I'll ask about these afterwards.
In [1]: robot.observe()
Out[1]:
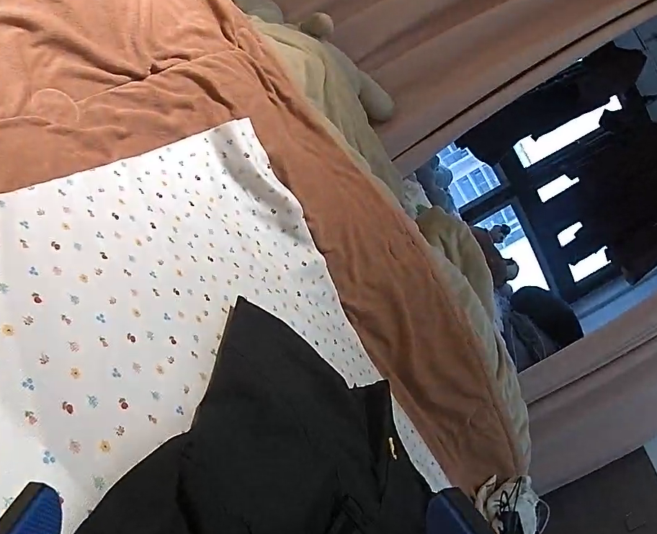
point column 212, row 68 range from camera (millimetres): 556
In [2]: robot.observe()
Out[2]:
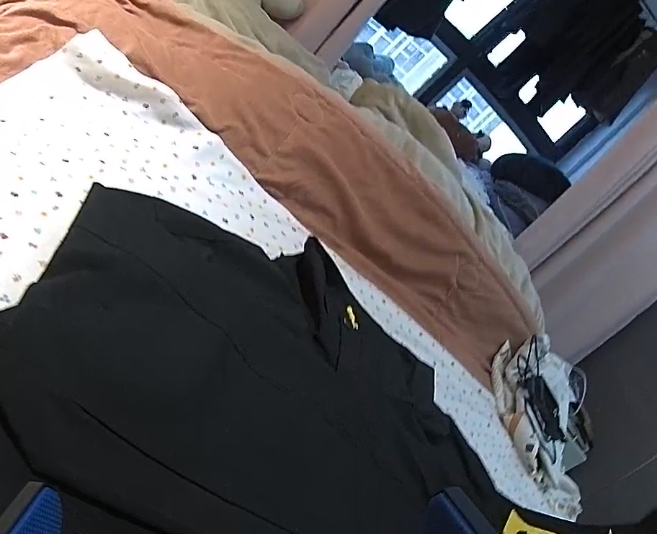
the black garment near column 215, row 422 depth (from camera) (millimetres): 252
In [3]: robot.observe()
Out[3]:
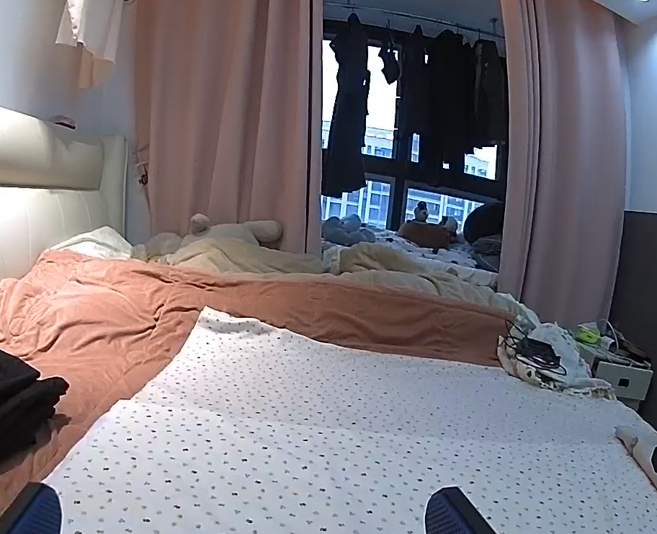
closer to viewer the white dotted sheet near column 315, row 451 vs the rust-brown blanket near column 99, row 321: white dotted sheet
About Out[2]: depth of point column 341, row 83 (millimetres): 1348
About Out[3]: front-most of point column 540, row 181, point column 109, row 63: point column 109, row 63
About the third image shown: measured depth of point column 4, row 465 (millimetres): 413
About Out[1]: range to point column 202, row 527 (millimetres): 222
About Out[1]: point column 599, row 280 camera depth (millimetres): 2401
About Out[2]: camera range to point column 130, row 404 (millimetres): 212
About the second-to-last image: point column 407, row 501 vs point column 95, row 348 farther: point column 407, row 501
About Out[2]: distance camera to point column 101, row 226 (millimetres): 313
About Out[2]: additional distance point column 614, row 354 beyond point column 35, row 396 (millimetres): 1552
